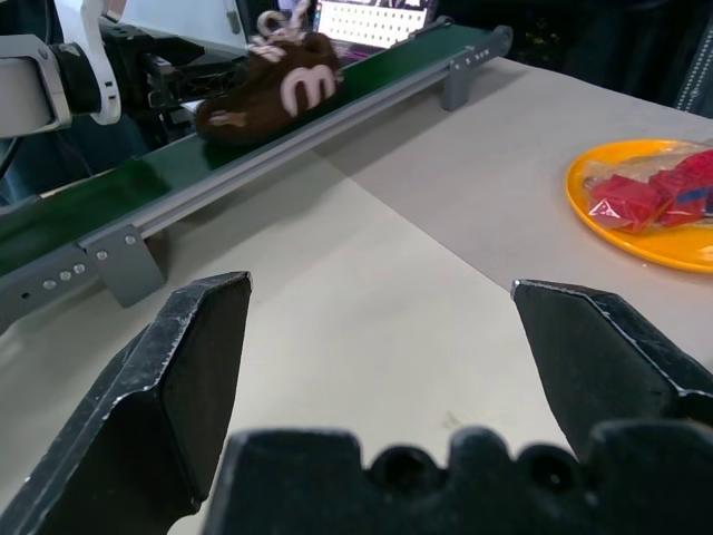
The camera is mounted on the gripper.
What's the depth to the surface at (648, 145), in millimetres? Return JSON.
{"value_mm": 445}

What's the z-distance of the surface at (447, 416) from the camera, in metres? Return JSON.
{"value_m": 0.277}

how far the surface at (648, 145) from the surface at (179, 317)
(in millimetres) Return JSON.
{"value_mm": 517}

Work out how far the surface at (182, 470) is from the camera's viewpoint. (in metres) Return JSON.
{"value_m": 0.064}

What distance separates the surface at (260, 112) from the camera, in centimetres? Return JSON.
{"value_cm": 42.4}

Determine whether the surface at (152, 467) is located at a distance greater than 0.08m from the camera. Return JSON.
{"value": false}

